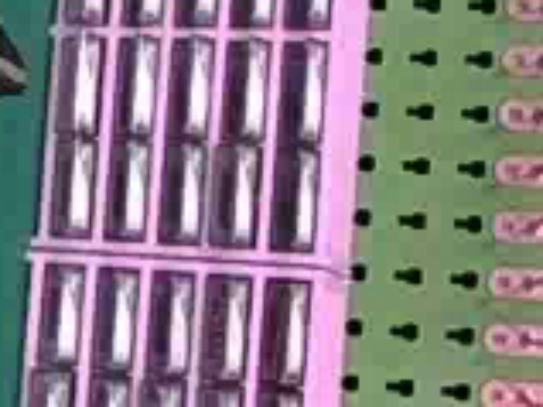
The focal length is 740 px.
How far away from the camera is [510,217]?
637 mm

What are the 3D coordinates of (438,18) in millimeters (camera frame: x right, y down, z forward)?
(153, -166, 679)

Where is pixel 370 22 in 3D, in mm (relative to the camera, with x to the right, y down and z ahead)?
(92, -164, 692)

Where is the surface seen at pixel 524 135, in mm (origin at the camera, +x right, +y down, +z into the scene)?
(225, -61, 646)

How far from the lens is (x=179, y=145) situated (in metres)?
0.555

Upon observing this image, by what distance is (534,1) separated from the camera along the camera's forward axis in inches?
26.05

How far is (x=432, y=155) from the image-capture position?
66.1cm

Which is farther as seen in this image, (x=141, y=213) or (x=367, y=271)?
(x=367, y=271)

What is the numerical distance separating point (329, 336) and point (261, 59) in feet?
0.704

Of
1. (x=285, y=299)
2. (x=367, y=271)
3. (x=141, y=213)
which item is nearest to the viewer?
(x=285, y=299)

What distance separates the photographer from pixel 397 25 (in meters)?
0.687

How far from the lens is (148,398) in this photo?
0.524 metres

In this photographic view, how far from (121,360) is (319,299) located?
14.8 centimetres

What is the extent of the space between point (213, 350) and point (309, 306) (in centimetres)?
7.6

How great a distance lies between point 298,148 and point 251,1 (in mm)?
115

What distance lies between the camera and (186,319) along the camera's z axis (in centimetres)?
52.4

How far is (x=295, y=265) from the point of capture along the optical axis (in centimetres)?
51.7

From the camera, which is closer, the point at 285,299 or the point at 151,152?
the point at 285,299

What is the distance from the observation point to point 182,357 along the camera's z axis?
519mm

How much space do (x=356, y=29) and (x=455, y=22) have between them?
0.335ft

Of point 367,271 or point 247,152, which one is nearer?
point 247,152

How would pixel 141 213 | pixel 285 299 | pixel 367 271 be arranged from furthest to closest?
pixel 367 271 → pixel 141 213 → pixel 285 299

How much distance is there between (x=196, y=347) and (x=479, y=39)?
37.7 cm
